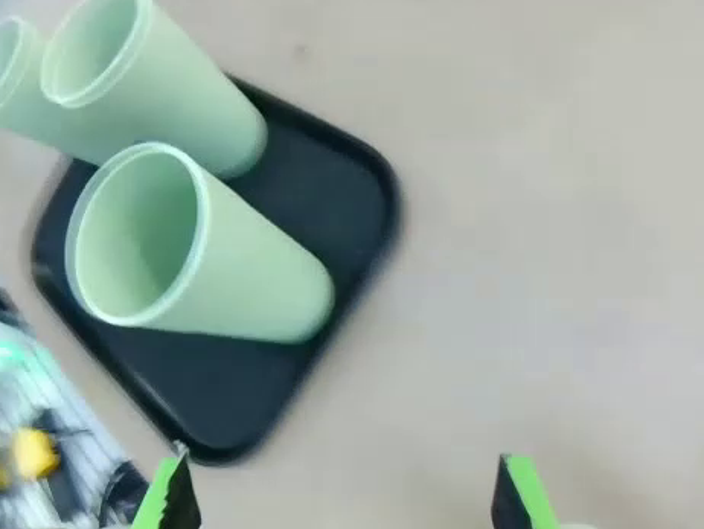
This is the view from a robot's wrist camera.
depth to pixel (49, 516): 0.62 m
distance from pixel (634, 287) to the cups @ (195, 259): 0.25 m
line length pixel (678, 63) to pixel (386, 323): 0.28 m
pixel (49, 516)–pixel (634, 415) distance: 0.72 m
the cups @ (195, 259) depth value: 0.23 m
